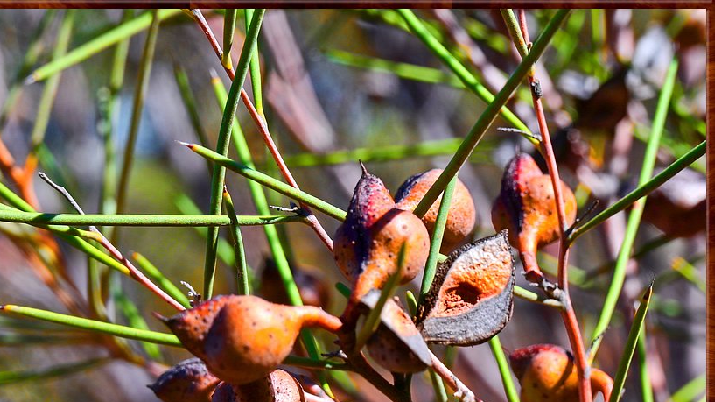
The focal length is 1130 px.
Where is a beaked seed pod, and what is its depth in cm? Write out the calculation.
Position in the image: (245, 334)
Opposite edges: (180, 339), (339, 325)
Size in pixels = sqrt((339 - 180)**2 + (339 - 325)**2) = 160 px
True size ~ 2.2 cm
Distance = focal length * true size / size in pixels = 1130 * 2.2 / 160 = 15.5 cm
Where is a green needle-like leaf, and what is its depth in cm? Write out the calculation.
Position in the image: (634, 212)
Opposite edges: (589, 362), (676, 59)
Size in pixels = sqrt((676 - 589)**2 + (362 - 59)**2) = 315 px
True size ~ 6.1 cm
Distance = focal length * true size / size in pixels = 1130 * 6.1 / 315 = 21.9 cm
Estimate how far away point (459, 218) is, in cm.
18.8
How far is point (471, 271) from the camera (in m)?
0.173
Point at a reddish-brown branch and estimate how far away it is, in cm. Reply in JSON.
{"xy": [564, 265], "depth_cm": 19.6}
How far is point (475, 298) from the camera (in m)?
0.173
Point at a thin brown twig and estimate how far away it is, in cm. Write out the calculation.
Position in the image: (259, 124)
Opposite edges: (194, 9), (331, 249)
Size in pixels = sqrt((331 - 194)**2 + (249 - 9)**2) = 276 px
True size ~ 4.8 cm
Distance = focal length * true size / size in pixels = 1130 * 4.8 / 276 = 19.7 cm
